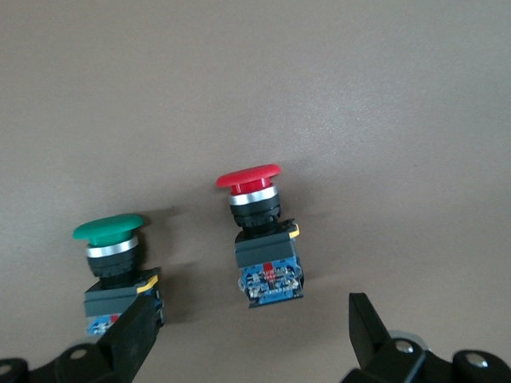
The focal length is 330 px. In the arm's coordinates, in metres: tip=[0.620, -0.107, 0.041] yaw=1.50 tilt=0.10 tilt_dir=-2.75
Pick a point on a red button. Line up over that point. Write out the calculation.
Red button: at (259, 230)
Going straight down, the gripper lands at: (257, 280)
Gap right in the picture ≈ 0.002 m
Gap up in the picture ≈ 0.028 m
Picture right, in the arm's axes = (cos(yaw), sin(yaw)) = (cos(1.50), sin(1.50)) = (0.071, 0.997)
Picture up, in the arm's axes = (-sin(yaw), cos(yaw)) = (-0.997, 0.071)
Move = gap right · picture right + gap up · picture up = 0.002 · (0.071, 0.997) + 0.028 · (-0.997, 0.071) = (-0.028, 0.004) m
Target = tip + move = (0.620, -0.107) + (-0.028, 0.004) = (0.592, -0.103) m
Distance to move = √((-0.028)² + 0.004²) = 0.028 m
Lined up already (within 0.02 m)? 0.028 ≥ 0.02, so no
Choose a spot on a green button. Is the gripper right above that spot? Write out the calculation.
Green button: at (116, 260)
Going straight down, the gripper lands at: (257, 280)
Gap right in the picture ≈ -0.084 m
Gap up in the picture ≈ 0.012 m
Picture right, in the arm's axes = (cos(yaw), sin(yaw)) = (cos(1.50), sin(1.50)) = (0.071, 0.997)
Picture up, in the arm's axes = (-sin(yaw), cos(yaw)) = (-0.997, 0.071)
Move = gap right · picture right + gap up · picture up = -0.084 · (0.071, 0.997) + 0.012 · (-0.997, 0.071) = (-0.018, -0.083) m
Target = tip + move = (0.620, -0.107) + (-0.018, -0.083) = (0.602, -0.190) m
Distance to move = √((-0.018)² + (-0.083)²) = 0.085 m
Lined up (within 0.02 m)? 0.085 ≥ 0.02, so no
